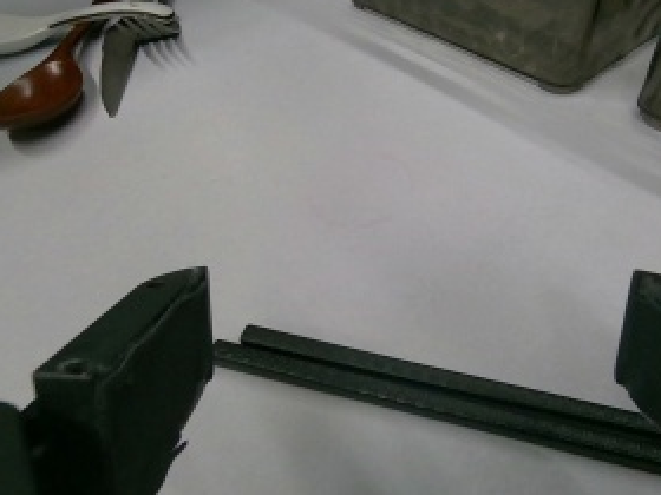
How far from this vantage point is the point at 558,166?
0.180 m

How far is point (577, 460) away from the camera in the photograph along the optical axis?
115 mm

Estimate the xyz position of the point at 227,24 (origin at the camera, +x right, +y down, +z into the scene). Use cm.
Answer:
(-5.9, -12.9, 30.2)

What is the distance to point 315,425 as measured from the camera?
0.435 ft

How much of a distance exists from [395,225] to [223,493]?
0.097 m

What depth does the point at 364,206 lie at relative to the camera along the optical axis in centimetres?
18.3

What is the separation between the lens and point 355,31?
0.891ft

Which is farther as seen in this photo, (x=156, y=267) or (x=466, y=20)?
(x=466, y=20)

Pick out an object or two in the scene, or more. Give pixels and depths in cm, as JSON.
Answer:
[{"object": "worktop", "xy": [360, 194], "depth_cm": 18.8}, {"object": "wooden spoon", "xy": [41, 86], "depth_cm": 25.4}, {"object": "black chopsticks", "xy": [442, 397], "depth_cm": 12.8}, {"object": "fork", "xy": [140, 20], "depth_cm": 30.7}, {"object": "white spoon", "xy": [5, 29], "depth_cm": 31.5}]

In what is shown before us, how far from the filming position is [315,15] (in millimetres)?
292

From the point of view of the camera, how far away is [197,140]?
0.228m

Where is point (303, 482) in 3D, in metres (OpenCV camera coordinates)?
(-0.006, 0.057, 0.124)

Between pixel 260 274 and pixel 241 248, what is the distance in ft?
0.048

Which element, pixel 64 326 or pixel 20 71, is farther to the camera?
pixel 20 71

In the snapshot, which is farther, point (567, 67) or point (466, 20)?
point (466, 20)

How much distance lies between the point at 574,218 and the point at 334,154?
0.093 meters

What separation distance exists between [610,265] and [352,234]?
81mm

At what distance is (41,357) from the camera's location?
6.41 inches
